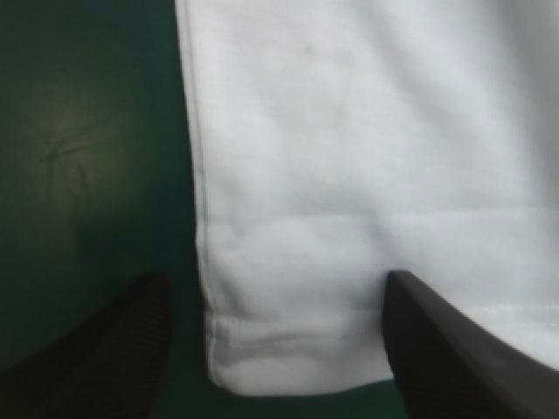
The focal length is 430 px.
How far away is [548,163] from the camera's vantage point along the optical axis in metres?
0.12

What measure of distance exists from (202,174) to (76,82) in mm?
36

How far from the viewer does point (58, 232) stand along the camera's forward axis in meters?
0.11

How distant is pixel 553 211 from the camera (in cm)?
12.0

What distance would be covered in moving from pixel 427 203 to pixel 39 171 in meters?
0.10

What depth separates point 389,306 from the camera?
11.4cm

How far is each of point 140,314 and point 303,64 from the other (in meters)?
0.07

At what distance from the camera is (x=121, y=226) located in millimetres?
114

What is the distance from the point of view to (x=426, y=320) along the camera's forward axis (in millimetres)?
91

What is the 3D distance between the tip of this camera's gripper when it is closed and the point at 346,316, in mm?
19

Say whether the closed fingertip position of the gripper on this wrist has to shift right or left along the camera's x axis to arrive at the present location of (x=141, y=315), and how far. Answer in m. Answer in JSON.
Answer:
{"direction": "left", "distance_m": 0.031}

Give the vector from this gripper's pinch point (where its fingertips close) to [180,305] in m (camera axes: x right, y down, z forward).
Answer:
(-0.028, 0.002, 0.002)

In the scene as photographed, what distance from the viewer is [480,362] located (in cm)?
7.4

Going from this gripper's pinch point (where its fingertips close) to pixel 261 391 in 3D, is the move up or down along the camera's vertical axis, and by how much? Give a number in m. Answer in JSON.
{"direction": "down", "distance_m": 0.027}

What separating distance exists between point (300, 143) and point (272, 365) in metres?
0.06

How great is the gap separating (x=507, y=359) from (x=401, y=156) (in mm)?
54

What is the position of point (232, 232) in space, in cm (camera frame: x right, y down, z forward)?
(-1.1, 1.2, 11.4)

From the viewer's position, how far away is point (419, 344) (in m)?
0.10

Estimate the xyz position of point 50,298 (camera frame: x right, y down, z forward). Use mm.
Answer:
(-61, 30, 118)

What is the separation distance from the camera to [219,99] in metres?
0.11

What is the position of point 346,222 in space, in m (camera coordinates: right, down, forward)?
(0.019, 0.009, 0.116)
